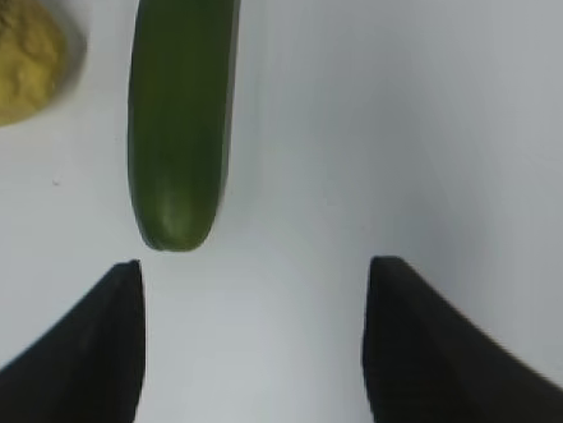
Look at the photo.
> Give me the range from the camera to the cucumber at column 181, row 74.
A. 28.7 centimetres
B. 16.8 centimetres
A. 28.7 centimetres
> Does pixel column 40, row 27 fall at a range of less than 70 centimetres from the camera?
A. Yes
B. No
A. Yes
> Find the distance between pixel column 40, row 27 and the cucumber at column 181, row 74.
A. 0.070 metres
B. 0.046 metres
A. 0.070 metres
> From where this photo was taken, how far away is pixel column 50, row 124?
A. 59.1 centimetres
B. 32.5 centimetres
B. 32.5 centimetres
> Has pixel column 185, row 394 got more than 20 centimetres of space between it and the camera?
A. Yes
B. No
A. Yes
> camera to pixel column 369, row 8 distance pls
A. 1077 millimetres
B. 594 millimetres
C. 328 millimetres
C. 328 millimetres
